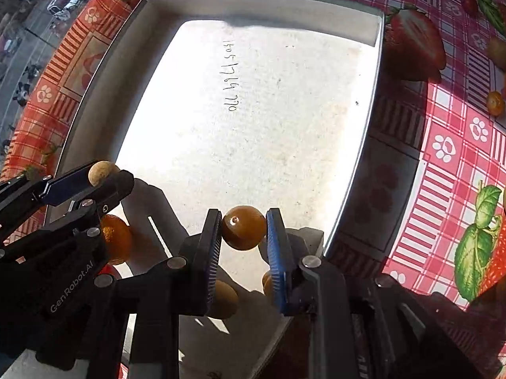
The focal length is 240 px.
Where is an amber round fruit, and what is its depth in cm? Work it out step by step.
Pixel: (244, 227)
Edges: (244, 205), (244, 251)
Size in pixels = 251 - 205 = 46 px
Real size ~ 2.3 cm
Depth = focal length * real size / size in pixels = 240 * 2.3 / 46 = 12.0 cm
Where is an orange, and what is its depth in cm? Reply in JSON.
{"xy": [116, 239], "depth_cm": 14.1}
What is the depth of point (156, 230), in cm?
16.2
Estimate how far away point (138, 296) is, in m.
0.065
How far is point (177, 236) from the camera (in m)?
0.157
